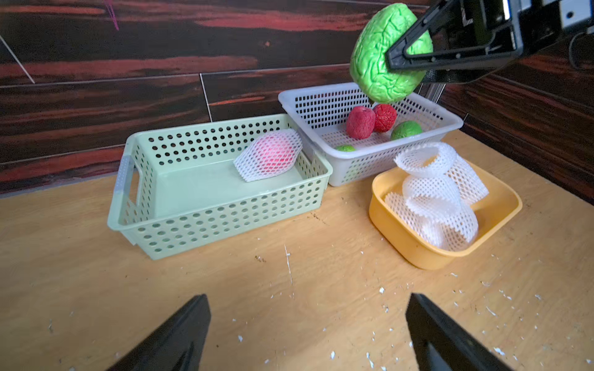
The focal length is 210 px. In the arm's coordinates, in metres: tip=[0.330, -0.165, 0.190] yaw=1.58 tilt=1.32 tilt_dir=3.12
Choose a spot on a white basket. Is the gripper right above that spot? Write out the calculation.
White basket: at (353, 170)
Spot straight below the gripper: below the image
Error right in the image ≈ 0.106 m
Error up in the image ≈ 0.275 m
Image right, in the arm's axes = (cos(yaw), sin(yaw)) = (cos(1.58), sin(1.58)) = (-0.009, 1.000)
Image up, in the arm's axes = (-sin(yaw), cos(yaw)) = (-1.000, -0.009)
Move = error right * image right + error up * image up = 0.106 * (-0.009, 1.000) + 0.275 * (-1.000, -0.009) = (-0.276, 0.104) m
Goal = tip + move = (0.330, -0.165) + (-0.276, 0.104) = (0.054, -0.061) m
Distance to move = sqrt((-0.276)^2 + 0.104^2) = 0.295 m
Lined up (within 0.02 m)? 0.295 >= 0.02, so no
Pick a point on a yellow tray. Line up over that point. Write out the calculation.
Yellow tray: at (415, 247)
Spot straight below the gripper: below the image
Error right in the image ≈ 0.168 m
Error up in the image ≈ 0.129 m
Image right, in the arm's axes = (cos(yaw), sin(yaw)) = (cos(1.58), sin(1.58)) = (-0.009, 1.000)
Image up, in the arm's axes = (-sin(yaw), cos(yaw)) = (-1.000, -0.009)
Move = error right * image right + error up * image up = 0.168 * (-0.009, 1.000) + 0.129 * (-1.000, -0.009) = (-0.131, 0.167) m
Goal = tip + move = (0.330, -0.165) + (-0.131, 0.167) = (0.199, 0.002) m
Distance to move = sqrt((-0.131)^2 + 0.167^2) = 0.212 m
Lined up to begin with (within 0.02 m)? 0.212 >= 0.02, so no
